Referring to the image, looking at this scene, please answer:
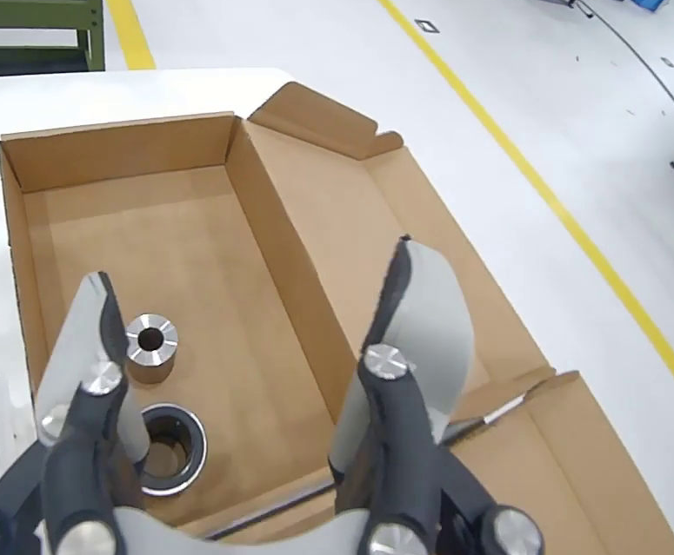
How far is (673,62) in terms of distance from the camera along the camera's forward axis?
9.918 feet

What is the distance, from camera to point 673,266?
1744 millimetres

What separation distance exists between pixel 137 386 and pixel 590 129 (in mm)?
2341

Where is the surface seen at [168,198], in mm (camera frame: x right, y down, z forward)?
(-167, -78, 387)

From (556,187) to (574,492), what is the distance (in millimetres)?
1564

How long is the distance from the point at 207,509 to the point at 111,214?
0.870ft

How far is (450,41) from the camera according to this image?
2.047m

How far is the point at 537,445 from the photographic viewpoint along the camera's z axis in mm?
403

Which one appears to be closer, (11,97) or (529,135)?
(11,97)

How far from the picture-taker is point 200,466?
0.233 metres

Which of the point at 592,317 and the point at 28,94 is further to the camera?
the point at 592,317

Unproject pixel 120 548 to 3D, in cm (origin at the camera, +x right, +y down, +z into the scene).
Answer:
(-3.0, 3.8, 5.3)

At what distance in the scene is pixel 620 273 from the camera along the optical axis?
159.8 centimetres

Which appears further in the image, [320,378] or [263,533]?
[320,378]

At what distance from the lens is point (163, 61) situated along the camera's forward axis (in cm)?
132.1

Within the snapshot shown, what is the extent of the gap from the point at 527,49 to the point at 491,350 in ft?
7.885

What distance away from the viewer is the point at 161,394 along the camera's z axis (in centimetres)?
30.4

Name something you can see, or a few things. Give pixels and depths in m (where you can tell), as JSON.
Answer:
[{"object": "small silver sleeve", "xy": [152, 347], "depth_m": 0.287}, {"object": "dark ring", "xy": [170, 448]}]
